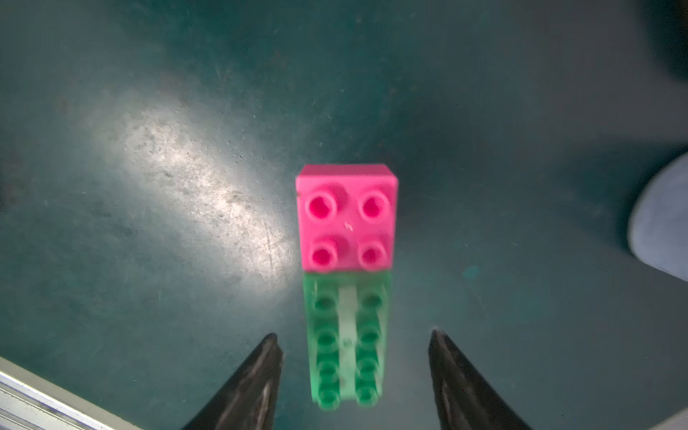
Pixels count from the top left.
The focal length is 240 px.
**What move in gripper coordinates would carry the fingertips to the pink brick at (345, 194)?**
Left by 0.1 inches, up by 2.3 inches and forward by 0.4 inches

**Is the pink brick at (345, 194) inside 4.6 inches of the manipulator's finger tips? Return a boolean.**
True

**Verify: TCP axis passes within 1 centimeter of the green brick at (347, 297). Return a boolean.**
False

